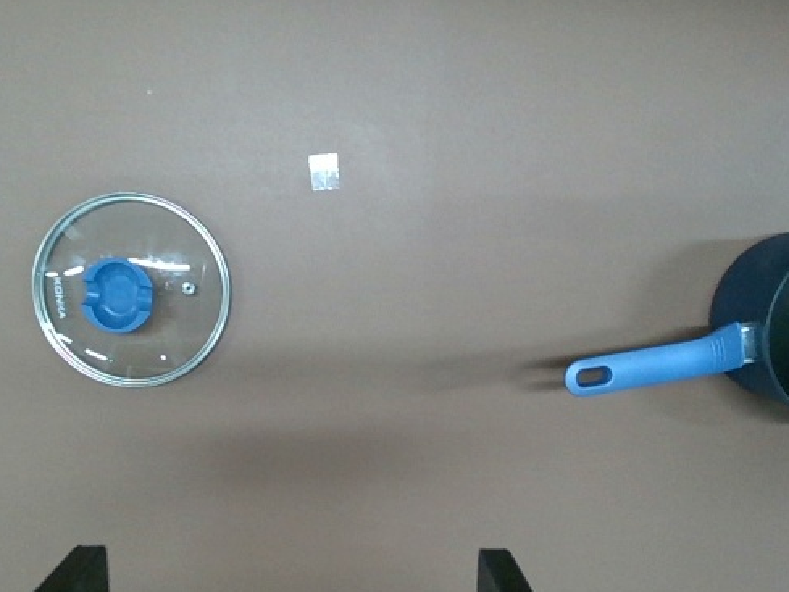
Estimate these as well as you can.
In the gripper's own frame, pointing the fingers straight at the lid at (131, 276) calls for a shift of 15.6 cm left and 7.0 cm up.
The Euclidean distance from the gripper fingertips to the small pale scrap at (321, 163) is 43.6 cm.
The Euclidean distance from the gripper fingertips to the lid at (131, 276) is 38.9 cm.
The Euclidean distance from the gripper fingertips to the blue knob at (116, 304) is 39.3 cm.
